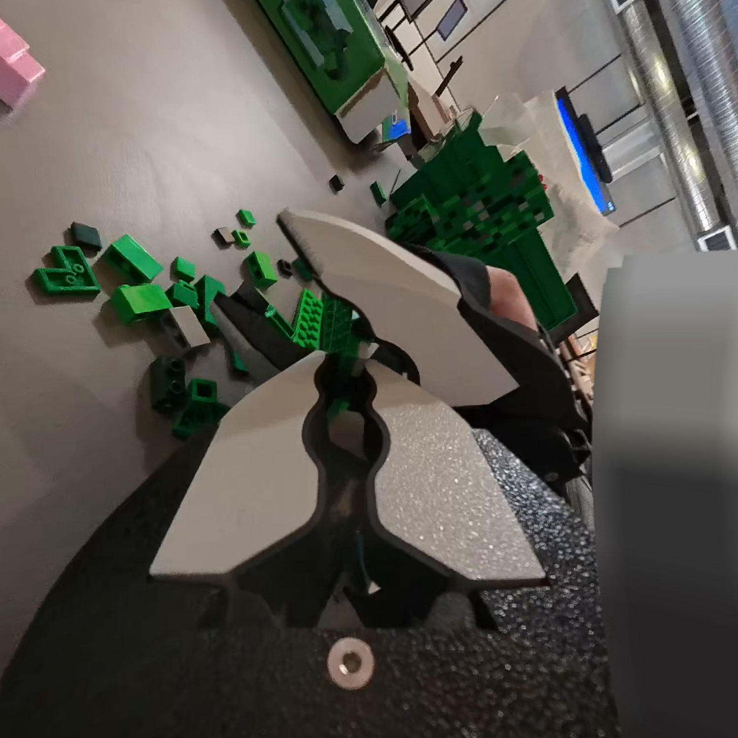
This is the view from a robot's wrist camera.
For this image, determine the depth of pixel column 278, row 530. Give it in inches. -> 2.7 in
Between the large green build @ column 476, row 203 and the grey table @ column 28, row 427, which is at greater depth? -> The large green build
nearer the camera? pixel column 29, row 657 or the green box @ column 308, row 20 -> Pixel column 29, row 657
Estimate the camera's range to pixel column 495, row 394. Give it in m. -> 0.139 m
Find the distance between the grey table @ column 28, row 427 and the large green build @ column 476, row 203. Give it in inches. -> 15.2 in
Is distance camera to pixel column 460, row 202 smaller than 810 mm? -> Yes
